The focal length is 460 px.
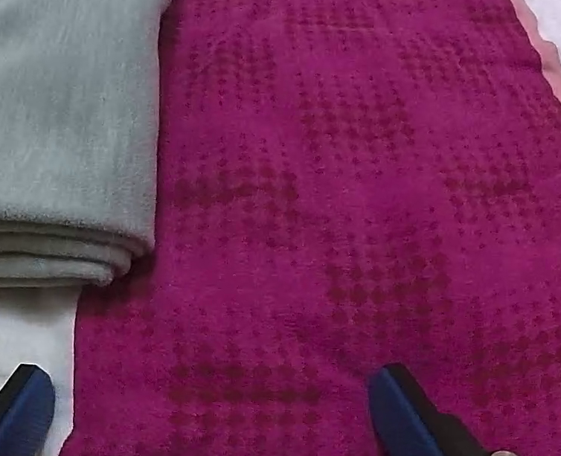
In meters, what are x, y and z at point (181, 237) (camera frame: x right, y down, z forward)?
(-0.027, 0.003, 0.122)

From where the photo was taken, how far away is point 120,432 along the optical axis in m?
0.10

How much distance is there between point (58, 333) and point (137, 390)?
0.03 m

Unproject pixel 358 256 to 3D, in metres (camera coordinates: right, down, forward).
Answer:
(0.021, 0.007, 0.121)

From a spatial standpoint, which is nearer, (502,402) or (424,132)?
(502,402)

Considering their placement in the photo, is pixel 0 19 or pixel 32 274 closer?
pixel 32 274

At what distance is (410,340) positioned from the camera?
0.361ft

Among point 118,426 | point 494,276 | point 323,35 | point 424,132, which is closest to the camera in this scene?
point 118,426

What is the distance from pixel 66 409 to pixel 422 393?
0.282 ft

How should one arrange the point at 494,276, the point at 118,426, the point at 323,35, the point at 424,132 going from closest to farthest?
the point at 118,426 → the point at 494,276 → the point at 424,132 → the point at 323,35

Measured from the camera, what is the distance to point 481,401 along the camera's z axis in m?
0.10

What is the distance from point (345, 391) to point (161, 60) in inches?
5.31

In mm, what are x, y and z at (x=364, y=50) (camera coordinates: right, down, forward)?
(33, -66, 162)

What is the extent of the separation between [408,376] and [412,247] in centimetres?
3.7

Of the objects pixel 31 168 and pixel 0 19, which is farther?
pixel 0 19

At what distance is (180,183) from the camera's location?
0.430 ft

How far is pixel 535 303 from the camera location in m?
0.11

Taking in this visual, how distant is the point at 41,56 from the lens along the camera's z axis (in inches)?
4.80

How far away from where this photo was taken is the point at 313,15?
175 millimetres

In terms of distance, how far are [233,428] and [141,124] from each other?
0.08m

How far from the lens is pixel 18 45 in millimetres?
126

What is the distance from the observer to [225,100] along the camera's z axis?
148 mm

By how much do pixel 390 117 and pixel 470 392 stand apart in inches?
3.47
